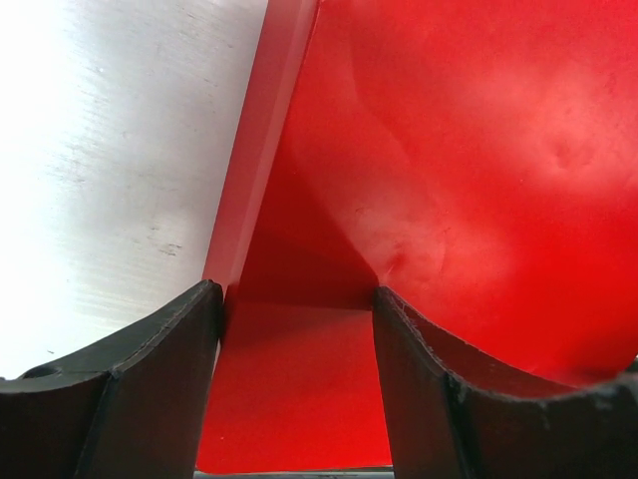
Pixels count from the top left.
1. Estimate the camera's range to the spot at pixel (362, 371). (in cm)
16.0
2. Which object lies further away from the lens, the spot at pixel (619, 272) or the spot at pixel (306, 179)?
spot at pixel (619, 272)
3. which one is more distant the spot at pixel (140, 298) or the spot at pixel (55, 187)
spot at pixel (140, 298)
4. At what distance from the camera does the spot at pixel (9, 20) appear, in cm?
13.1
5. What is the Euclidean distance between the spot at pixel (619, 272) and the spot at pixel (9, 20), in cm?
23.4
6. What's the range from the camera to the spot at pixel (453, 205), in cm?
13.4
